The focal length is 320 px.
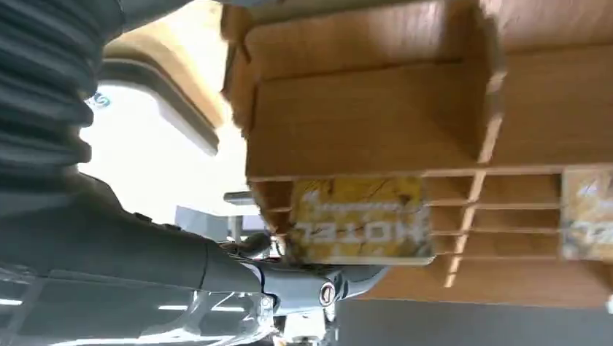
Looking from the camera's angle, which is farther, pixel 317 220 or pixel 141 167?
pixel 141 167

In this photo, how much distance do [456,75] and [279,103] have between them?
7.9 centimetres

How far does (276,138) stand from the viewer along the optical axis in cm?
14.5

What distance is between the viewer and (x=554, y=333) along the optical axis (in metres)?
0.30

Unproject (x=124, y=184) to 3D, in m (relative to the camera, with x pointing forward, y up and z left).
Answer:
(0.453, -0.017, 0.264)

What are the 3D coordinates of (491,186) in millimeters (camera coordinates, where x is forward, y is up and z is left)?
(140, -6, -82)

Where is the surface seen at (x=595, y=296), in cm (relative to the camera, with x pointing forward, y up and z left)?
(20.0, -7.9, -18.5)

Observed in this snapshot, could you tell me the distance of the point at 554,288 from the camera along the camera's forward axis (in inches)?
8.13

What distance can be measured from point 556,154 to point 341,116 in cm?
8.3

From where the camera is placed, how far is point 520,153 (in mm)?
119

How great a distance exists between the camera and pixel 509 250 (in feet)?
0.57

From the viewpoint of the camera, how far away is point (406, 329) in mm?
329

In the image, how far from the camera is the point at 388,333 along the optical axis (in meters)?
0.33

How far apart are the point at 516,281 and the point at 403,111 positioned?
163 mm

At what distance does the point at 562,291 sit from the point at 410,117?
0.576 feet

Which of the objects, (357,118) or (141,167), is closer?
(357,118)

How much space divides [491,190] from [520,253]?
60 mm

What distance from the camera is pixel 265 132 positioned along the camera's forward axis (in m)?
0.15

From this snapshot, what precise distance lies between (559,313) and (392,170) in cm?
31.5

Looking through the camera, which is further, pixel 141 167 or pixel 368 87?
pixel 141 167

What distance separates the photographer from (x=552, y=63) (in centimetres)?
12.7
